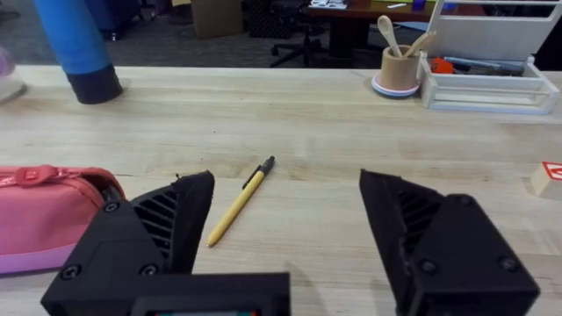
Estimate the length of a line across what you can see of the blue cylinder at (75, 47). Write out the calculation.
Real span ≈ 7.3 cm
Endpoints: (56, 56), (101, 37)
Apparent span = √((101 − 56)² + (56 − 37)²) = 49 px
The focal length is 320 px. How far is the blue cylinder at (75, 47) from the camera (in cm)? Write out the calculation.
Depth = focal length × real span / apparent span = 320 × 7.3 / 49 = 47.7 cm
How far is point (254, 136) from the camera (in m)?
0.468
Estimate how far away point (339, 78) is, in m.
0.599
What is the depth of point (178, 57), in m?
2.785
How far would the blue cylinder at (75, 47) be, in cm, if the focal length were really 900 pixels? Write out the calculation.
Depth = focal length × real span / apparent span = 900 × 7.3 / 49 = 134.1 cm
